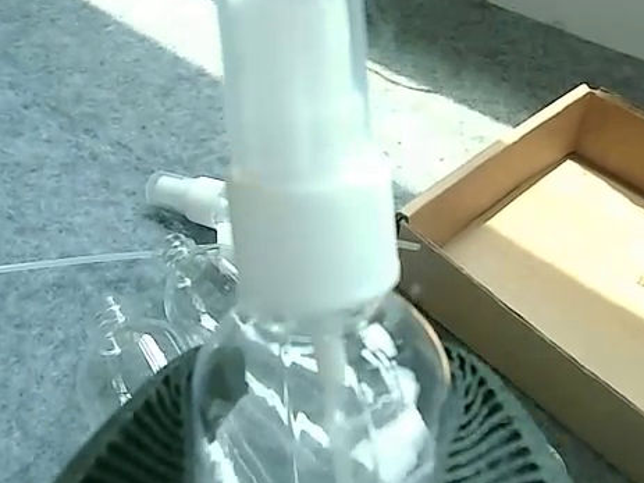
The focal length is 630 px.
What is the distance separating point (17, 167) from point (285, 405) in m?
0.272

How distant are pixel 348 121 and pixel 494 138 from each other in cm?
28.3

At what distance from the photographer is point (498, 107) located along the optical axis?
1.230 feet

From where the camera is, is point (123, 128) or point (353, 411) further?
point (123, 128)

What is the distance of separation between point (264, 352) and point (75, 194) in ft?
0.788

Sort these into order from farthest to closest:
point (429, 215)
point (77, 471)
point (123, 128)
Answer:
point (123, 128), point (429, 215), point (77, 471)

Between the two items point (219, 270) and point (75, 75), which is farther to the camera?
point (75, 75)

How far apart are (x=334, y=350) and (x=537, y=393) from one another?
0.165 meters

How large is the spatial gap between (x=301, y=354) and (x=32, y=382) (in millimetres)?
181

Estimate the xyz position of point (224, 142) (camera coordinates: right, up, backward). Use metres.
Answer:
(-0.053, 0.054, -0.342)

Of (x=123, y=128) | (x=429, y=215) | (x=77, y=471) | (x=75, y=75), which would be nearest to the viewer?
(x=77, y=471)

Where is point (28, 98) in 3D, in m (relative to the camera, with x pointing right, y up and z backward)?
(-0.166, 0.081, -0.363)

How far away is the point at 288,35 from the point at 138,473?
0.210ft

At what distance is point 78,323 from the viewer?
0.262m

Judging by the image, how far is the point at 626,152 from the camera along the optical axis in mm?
323

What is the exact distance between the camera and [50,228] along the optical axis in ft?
0.970

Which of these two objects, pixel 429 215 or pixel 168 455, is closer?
pixel 168 455

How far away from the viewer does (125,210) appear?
305 millimetres

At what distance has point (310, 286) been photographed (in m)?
0.094

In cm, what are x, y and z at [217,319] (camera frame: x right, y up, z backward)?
(-4.3, -3.2, -26.3)

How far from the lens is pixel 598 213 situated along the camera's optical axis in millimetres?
314

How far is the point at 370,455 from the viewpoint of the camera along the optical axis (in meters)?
0.104

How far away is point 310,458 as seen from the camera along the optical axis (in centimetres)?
10.4
